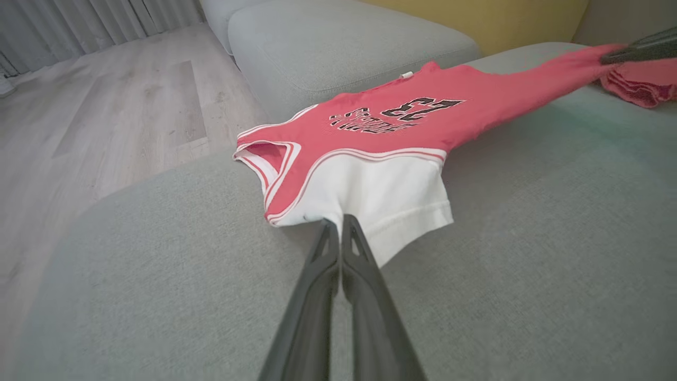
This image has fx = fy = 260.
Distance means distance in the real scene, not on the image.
A straight line from the spot at (167, 333) to the spot at (152, 79) would be 82 inches long.
Measured in 3D, the distance from the spot at (171, 55) to the spot at (116, 234) is 94 inches.
The distance separating the spot at (93, 30) and the spot at (294, 169) is roughly 141 inches.
